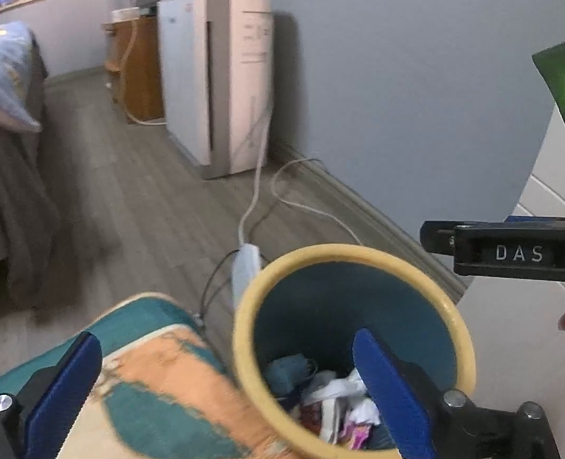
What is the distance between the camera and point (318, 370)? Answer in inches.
19.3 inches

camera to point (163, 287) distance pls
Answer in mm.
626 millimeters

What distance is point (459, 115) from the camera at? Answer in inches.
20.8 inches

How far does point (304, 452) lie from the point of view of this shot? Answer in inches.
7.8 inches

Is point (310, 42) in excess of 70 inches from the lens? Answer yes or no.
no

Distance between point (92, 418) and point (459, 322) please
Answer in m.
0.383 meters

